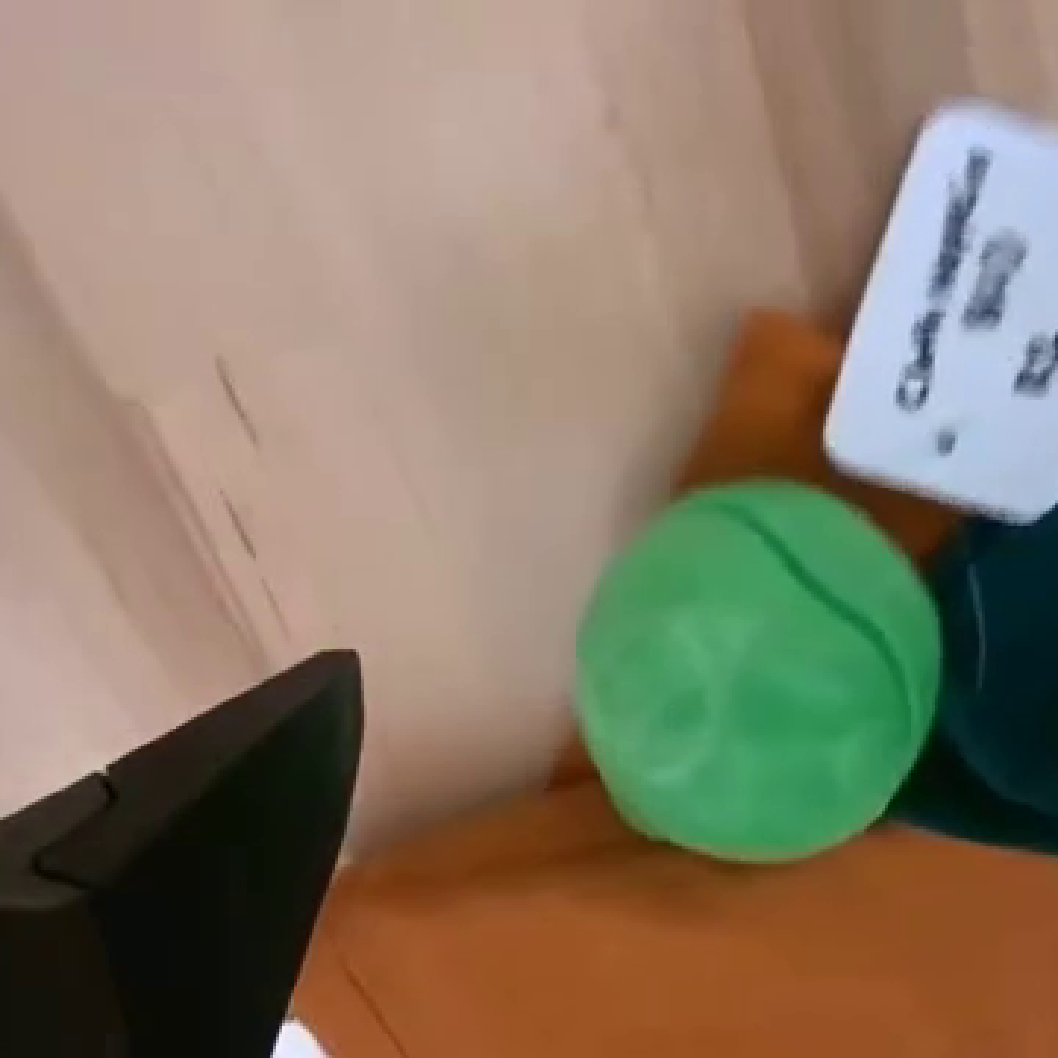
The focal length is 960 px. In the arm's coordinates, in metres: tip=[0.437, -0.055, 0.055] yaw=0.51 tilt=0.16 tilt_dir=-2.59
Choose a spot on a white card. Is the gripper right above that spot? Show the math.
White card: pixel (994, 310)
Where the gripper would land: (709, 682)
Error right in the picture ≈ 0.034 m
Error up in the picture ≈ 0.039 m
Picture right, in the arm's axes = (cos(yaw), sin(yaw)) = (cos(0.51), sin(0.51)) = (0.873, 0.488)
Picture up, in the arm's axes = (-sin(yaw), cos(yaw)) = (-0.488, 0.873)
Move = error right × picture right + error up × picture up = 0.034 × (0.873, 0.488) + 0.039 × (-0.488, 0.873) = (0.011, 0.051) m
Target = tip + move = (0.437, -0.055) + (0.011, 0.051) = (0.448, -0.004) m
Length of the move = √(0.011² + 0.051²) = 0.052 m
Lined up (within 0.02 m)? 0.052 ≥ 0.02, so no
